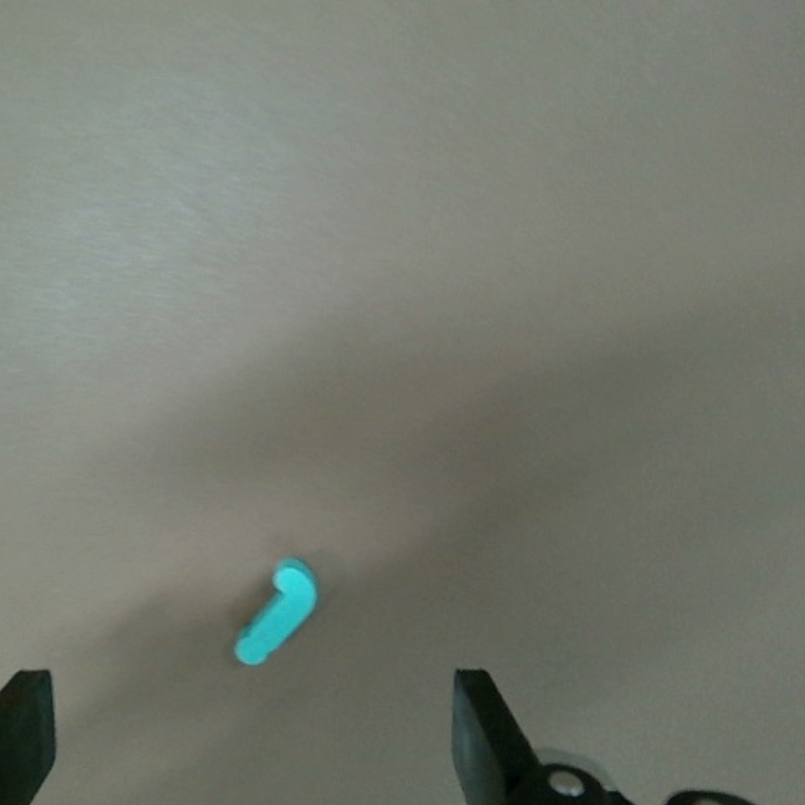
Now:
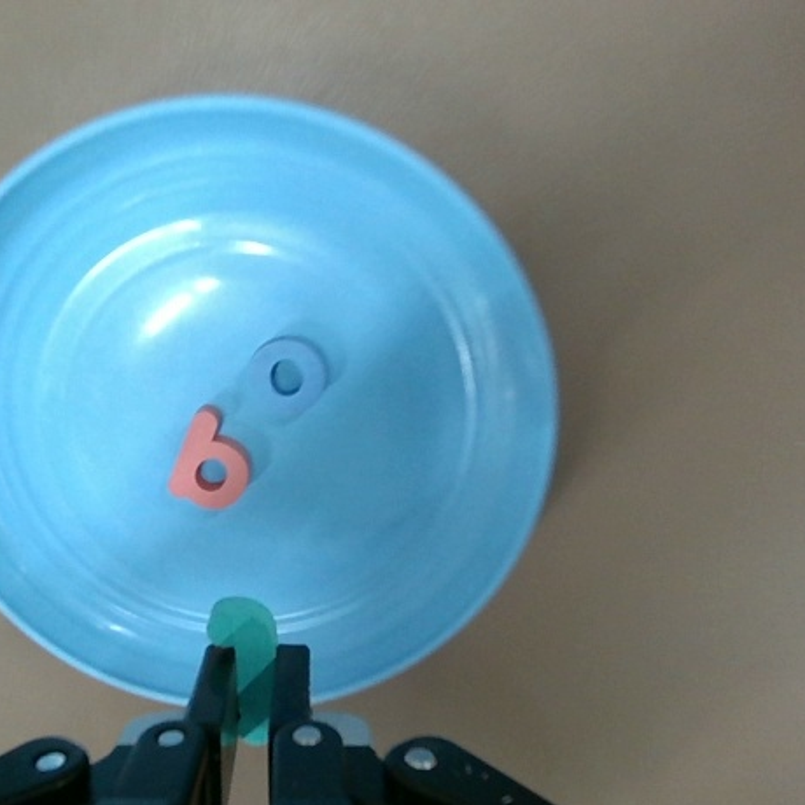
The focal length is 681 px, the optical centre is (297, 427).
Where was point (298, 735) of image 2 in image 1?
on the gripper
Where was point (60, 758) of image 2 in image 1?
on the gripper
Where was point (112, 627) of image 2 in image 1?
out of view
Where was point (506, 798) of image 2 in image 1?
on the gripper
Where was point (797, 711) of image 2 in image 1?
out of view
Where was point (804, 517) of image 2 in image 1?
out of view
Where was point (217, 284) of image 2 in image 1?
out of view
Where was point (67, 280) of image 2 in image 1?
out of view
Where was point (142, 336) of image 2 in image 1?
out of view
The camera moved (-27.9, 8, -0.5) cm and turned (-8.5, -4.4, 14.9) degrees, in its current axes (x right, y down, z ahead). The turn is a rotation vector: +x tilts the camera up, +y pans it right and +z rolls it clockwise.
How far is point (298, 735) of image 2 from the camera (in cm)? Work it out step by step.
Same point in image 1: it moves with the camera, so can't triangulate
Depth by eye ≈ 11.7 cm
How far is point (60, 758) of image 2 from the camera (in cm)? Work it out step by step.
Same point in image 1: it moves with the camera, so can't triangulate
Depth by eye ≈ 10.9 cm
